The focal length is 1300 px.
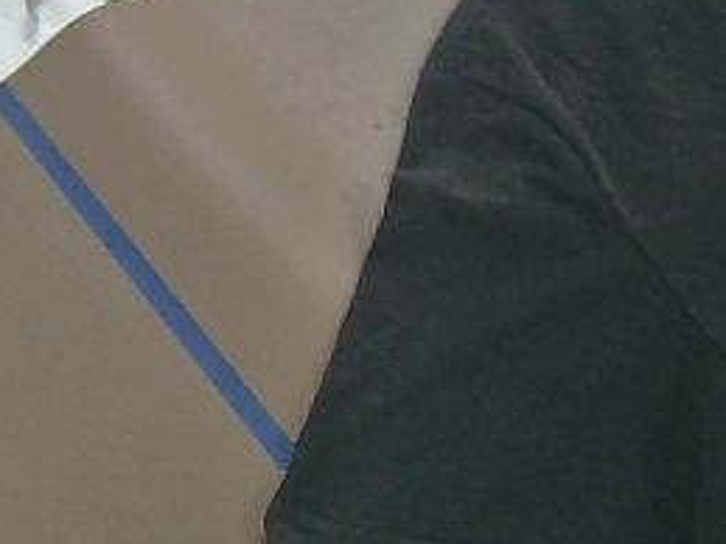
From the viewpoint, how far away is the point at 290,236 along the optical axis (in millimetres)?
526

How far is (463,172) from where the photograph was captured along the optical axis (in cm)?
54.0

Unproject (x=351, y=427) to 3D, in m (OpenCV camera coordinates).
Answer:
(-0.004, 0.058, 0.486)

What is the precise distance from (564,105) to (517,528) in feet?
0.60

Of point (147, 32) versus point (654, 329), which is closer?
point (654, 329)

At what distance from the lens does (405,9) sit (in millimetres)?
584

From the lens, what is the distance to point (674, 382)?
19.66 inches

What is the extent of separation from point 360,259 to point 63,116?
142mm

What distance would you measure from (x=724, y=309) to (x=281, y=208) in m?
0.18

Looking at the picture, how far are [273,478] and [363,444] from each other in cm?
3.5

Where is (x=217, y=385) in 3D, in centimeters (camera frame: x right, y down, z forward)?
(-5.6, 4.3, 49.5)

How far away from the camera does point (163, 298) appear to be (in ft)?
1.67

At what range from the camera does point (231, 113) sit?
55.2 cm

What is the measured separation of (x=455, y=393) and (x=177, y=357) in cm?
10.7

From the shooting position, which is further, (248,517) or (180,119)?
(180,119)

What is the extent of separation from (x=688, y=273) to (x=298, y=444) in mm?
168

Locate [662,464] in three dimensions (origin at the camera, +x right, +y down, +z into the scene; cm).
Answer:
(10.8, 7.0, 48.3)

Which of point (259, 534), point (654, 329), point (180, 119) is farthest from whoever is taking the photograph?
point (180, 119)

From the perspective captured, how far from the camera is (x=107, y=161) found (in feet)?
1.76

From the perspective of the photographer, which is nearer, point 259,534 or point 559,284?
point 259,534

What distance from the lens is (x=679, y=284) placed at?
1.708 ft

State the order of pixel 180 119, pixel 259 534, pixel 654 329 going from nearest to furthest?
1. pixel 259 534
2. pixel 654 329
3. pixel 180 119

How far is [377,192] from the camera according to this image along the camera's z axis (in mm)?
540
